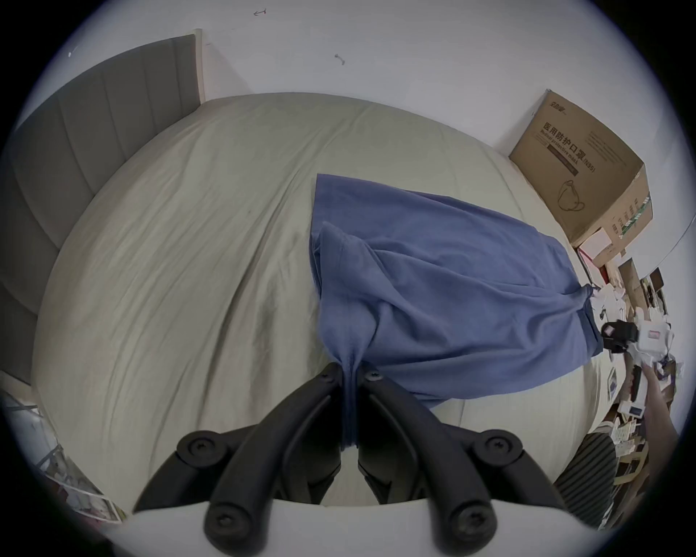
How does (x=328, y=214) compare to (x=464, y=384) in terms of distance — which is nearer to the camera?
(x=464, y=384)

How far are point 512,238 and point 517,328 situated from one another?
18.5 centimetres

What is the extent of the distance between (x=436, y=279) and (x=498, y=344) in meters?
0.11

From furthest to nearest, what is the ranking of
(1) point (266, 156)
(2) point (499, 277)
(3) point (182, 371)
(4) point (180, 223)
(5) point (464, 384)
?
1. (1) point (266, 156)
2. (2) point (499, 277)
3. (4) point (180, 223)
4. (5) point (464, 384)
5. (3) point (182, 371)

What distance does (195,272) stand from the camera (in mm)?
181

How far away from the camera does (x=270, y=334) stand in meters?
0.17

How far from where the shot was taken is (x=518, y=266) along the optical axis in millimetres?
267

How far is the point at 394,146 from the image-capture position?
39.4cm

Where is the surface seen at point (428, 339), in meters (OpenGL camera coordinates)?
(0.074, -0.056, -0.177)

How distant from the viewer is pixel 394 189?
0.28m

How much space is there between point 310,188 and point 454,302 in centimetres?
23.6

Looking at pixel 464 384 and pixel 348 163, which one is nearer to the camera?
pixel 464 384

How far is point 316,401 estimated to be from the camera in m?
0.07

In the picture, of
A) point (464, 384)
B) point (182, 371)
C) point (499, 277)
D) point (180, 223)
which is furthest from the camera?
point (499, 277)

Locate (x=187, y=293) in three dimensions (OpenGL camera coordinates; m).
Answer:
(-0.165, -0.014, -0.169)

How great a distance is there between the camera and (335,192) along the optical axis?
0.26m

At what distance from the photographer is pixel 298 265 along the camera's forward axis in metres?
0.21

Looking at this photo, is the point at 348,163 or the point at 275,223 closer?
the point at 275,223

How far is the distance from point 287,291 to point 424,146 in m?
0.50

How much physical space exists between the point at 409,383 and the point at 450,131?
2.945 ft

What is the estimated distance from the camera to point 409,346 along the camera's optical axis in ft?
0.56

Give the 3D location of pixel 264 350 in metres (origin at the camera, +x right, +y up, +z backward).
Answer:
(-0.071, -0.061, -0.161)

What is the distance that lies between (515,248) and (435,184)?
0.19 meters
